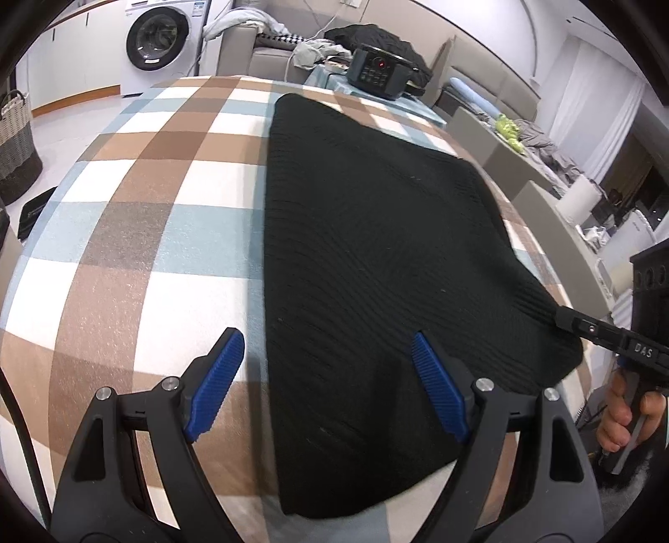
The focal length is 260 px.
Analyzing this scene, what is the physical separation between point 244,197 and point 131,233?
10.5cm

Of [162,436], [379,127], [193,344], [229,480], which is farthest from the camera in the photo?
[379,127]

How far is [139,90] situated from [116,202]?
2.381 meters

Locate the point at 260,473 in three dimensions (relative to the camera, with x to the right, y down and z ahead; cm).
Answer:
(-3.6, 11.3, 10.5)

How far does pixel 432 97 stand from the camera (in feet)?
7.694

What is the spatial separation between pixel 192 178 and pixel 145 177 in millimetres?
52

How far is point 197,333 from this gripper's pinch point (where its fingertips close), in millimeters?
79

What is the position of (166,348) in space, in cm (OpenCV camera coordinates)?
(-9.4, 4.9, 12.9)

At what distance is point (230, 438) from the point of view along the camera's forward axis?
4.43 inches

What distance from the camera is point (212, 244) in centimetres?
18.2

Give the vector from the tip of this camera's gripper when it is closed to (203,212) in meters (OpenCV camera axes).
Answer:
(-0.101, -0.079, 0.067)

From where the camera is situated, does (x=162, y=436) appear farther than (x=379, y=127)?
No

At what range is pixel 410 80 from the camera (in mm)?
1378

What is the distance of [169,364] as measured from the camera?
0.408 feet

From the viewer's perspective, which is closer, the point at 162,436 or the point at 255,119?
the point at 162,436

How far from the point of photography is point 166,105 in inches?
11.71

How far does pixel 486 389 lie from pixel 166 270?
190mm

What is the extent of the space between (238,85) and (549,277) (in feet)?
2.278

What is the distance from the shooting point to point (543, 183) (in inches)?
33.31

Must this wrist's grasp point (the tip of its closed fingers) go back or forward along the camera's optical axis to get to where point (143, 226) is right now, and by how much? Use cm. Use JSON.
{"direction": "forward", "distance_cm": 4.0}

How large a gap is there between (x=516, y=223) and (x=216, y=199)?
0.519 metres

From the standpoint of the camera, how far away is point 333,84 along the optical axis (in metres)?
1.045

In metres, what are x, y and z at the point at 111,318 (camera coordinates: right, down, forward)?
(-0.138, 0.034, 0.123)

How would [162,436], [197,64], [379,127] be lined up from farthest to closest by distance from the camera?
[197,64] → [379,127] → [162,436]

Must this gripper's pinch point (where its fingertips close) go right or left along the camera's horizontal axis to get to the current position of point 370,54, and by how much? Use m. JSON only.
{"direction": "right", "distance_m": 0.195}

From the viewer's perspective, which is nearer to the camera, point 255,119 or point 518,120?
point 255,119

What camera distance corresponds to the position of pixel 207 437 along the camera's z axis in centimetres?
10.9
